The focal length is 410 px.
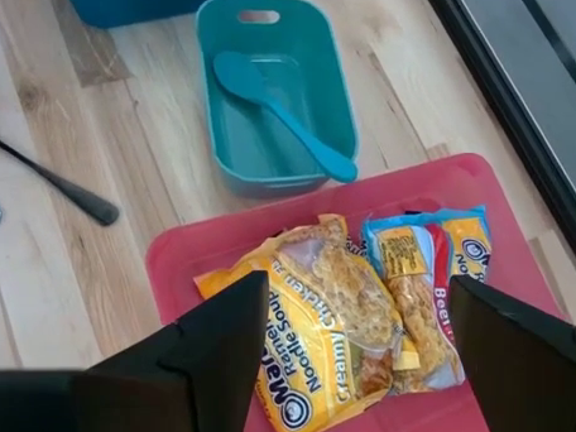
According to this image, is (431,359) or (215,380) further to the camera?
(431,359)

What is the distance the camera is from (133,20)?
364 mm

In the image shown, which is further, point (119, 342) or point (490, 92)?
point (490, 92)

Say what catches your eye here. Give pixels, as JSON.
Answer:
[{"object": "teal spoon", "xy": [284, 111]}]

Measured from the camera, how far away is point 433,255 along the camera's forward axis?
28.9 cm

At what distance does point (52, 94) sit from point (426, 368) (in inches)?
13.54

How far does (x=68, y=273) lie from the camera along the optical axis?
297 millimetres

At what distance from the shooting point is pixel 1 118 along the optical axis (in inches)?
12.71

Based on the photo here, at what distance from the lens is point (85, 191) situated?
0.314m

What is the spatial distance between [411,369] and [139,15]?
0.354 m

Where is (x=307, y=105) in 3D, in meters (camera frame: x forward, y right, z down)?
(0.366, 0.018, -0.098)

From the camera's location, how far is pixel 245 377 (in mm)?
86

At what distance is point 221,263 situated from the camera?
308 mm

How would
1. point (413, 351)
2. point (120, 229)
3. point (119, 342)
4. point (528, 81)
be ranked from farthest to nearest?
point (528, 81), point (120, 229), point (119, 342), point (413, 351)

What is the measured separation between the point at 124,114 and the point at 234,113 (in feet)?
0.284

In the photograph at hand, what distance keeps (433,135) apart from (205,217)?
0.228 m

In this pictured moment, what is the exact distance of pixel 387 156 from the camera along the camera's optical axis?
1.215 ft

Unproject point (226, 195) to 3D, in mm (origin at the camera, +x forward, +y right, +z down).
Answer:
(334, -48, -17)
